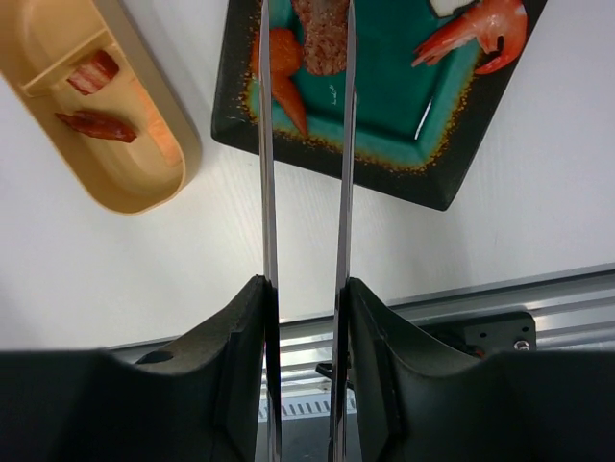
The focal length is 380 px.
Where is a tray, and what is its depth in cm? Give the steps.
Position in the image: (48, 36)
Opposite edges: (40, 126), (151, 62)
Size in pixels = sqrt((151 - 40)^2 + (126 - 62)^2) = 128 px
Real size: about 10.6 cm
Distance from the camera = focal length * real size / size in pixels = 380 * 10.6 / 128 = 31.5 cm
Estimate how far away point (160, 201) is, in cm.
31.9
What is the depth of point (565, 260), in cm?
34.5
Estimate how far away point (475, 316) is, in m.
0.385
